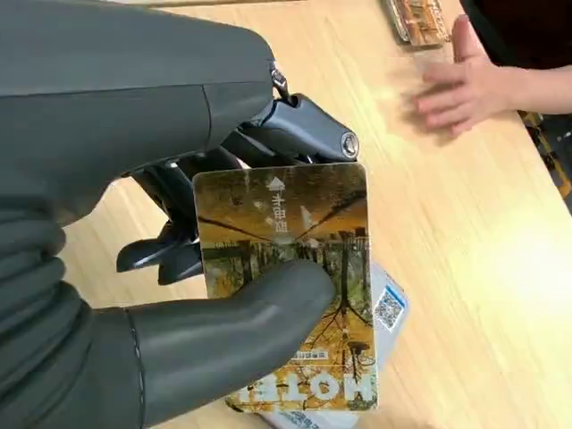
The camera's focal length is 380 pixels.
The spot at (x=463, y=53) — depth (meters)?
Roughly 0.373 meters from the viewpoint.
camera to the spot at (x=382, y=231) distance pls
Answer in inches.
Around 11.7 inches.
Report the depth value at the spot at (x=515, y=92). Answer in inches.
I'd say 15.0 inches.
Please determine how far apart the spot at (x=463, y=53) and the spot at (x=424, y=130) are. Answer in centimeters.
Around 9.4 centimeters, point to point.
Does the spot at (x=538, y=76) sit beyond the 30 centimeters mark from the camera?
Yes
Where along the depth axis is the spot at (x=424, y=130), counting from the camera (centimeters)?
Somewhere near 36.6 centimeters.
